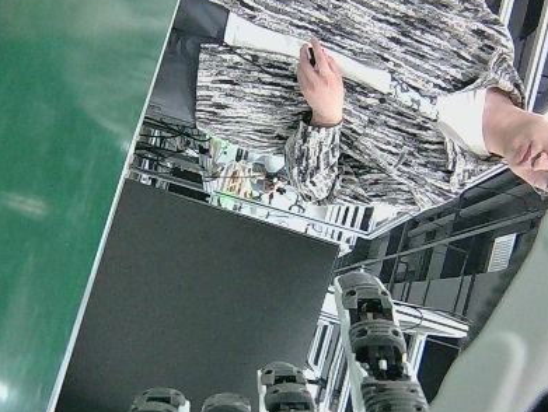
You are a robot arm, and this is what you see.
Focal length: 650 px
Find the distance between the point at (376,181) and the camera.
57.9 inches.
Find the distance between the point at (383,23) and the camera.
54.1 inches.
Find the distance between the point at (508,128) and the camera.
54.4 inches.
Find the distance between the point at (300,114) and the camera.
54.9 inches.
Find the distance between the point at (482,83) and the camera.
55.8 inches.
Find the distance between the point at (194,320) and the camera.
22.2 inches.
